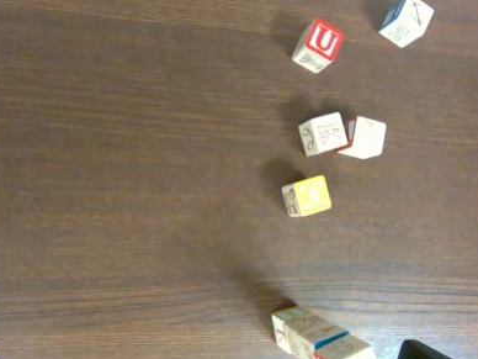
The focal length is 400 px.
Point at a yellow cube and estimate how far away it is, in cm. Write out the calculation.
Pixel: (306, 193)
Edge pixels: (286, 203), (328, 191)
Span in pixels = √((328 − 286)² + (203 − 191)²) = 44 px
Real span ≈ 3.8 cm
Distance = focal length × real span / span in pixels = 400 × 3.8 / 44 = 34.5 cm
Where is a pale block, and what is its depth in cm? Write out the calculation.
Pixel: (322, 131)
Edge pixels: (302, 139), (344, 128)
Span in pixels = √((344 − 302)² + (139 − 128)²) = 43 px
Real span ≈ 3.8 cm
Distance = focal length × real span / span in pixels = 400 × 3.8 / 43 = 35.3 cm
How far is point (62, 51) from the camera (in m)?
0.35
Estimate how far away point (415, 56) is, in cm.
41.7
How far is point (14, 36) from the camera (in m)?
0.34
